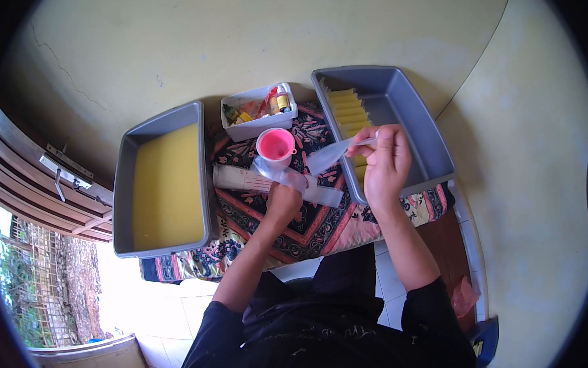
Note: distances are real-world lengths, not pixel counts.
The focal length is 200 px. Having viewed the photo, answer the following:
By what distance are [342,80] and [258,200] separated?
41.3cm

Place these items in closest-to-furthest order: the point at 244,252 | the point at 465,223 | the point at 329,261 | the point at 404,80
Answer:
the point at 244,252, the point at 404,80, the point at 329,261, the point at 465,223

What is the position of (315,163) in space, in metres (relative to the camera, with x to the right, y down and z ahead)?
(0.042, -0.040, 0.399)

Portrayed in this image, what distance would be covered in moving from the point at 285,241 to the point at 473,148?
3.219 ft

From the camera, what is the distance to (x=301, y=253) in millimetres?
461

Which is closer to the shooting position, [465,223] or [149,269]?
[149,269]

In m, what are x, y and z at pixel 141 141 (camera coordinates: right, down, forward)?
(-0.496, -0.141, 0.517)

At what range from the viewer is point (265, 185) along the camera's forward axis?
0.50m

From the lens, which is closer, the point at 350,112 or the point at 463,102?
the point at 350,112

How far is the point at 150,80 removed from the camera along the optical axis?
0.37 metres

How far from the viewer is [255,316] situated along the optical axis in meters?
0.48

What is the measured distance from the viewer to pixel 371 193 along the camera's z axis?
26.2 cm

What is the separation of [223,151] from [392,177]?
0.46m

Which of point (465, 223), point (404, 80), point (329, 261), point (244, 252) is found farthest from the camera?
point (465, 223)

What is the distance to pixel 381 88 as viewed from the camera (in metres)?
0.58

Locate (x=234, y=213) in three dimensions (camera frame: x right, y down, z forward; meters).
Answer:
(-0.150, 0.074, 0.492)

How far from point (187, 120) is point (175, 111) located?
0.05m

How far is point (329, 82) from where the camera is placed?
0.51m

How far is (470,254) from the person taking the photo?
0.74 meters

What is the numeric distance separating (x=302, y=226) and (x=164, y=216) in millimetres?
354

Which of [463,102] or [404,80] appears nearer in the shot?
[404,80]

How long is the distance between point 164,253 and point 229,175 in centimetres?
25.7

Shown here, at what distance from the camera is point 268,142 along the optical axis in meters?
0.48
